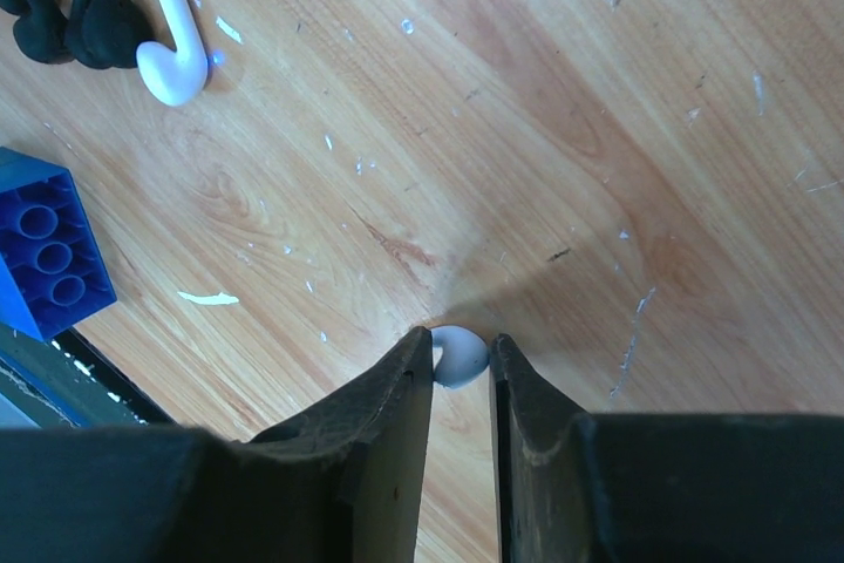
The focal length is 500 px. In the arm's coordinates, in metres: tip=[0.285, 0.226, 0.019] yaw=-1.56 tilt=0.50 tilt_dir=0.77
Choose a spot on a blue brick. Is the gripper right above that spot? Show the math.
Blue brick: at (48, 278)
Spot straight below the gripper: (462, 335)
Error right in the picture ≈ -0.174 m
Error up in the picture ≈ -0.007 m, ignoring height (the point only appears above the landing spot because of the viewpoint)
Picture right, in the arm's axes = (cos(yaw), sin(yaw)) = (cos(-1.56), sin(-1.56)) = (0.011, -1.000)
Picture up, in the arm's axes = (-sin(yaw), cos(yaw)) = (1.000, 0.011)
Move = error right × picture right + error up × picture up = -0.174 × (0.011, -1.000) + (-0.007) × (1.000, 0.011) = (-0.009, 0.174) m
New position = tip + move = (0.285, 0.226) + (-0.009, 0.174) = (0.276, 0.400) m
Length of the move = √((-0.009)² + 0.174²) = 0.174 m
Lined up (within 0.02 m)? 0.174 ≥ 0.02, so no
